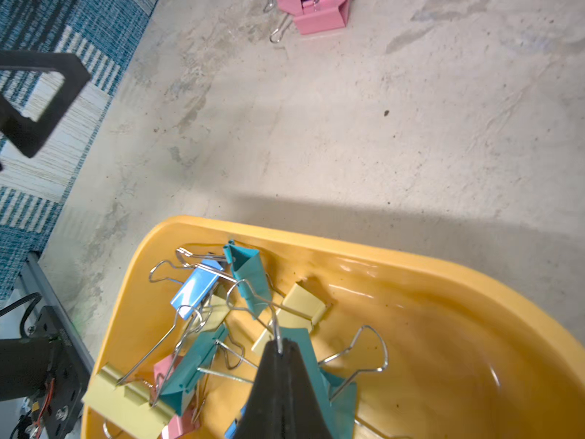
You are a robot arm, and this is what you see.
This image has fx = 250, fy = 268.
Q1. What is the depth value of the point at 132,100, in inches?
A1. 17.8 inches.

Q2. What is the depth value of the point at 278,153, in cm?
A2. 23.1 centimetres.

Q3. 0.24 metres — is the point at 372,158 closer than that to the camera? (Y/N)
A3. Y.

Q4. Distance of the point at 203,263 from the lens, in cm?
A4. 19.5 centimetres.

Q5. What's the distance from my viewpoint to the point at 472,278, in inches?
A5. 3.3 inches.

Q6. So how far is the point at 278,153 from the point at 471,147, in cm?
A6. 14.4 centimetres.

